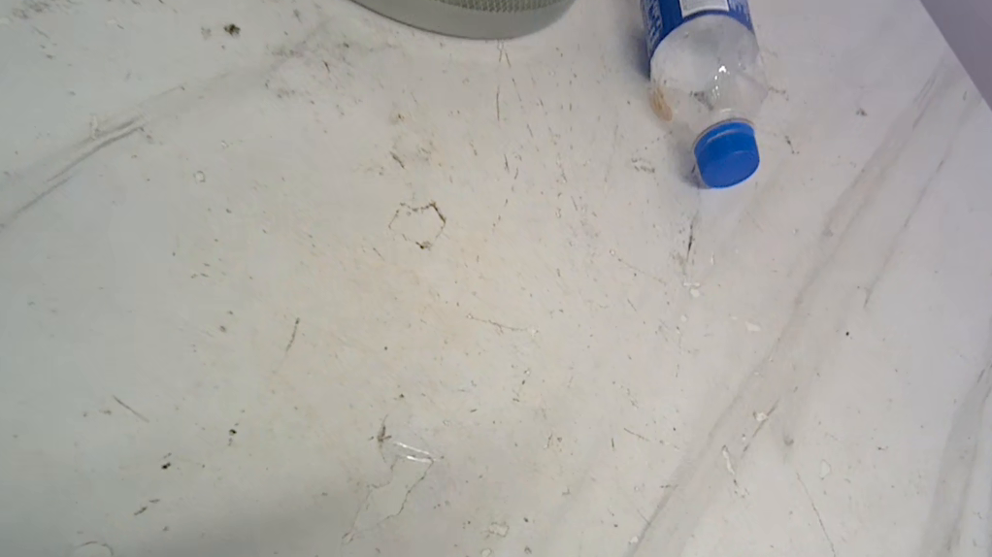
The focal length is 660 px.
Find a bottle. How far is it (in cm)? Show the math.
Position in the image: (705, 49)
Opposite edges: (650, 46), (752, 29)
Size in pixels = √((752 - 650)² + (46 - 29)²) = 103 px
Physical size ≈ 5.3 cm
Depth = focal length × physical size / size in pixels = 660 × 5.3 / 103 = 34.0 cm
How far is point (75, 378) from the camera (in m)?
0.20
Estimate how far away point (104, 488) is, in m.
0.19
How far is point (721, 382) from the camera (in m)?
0.31
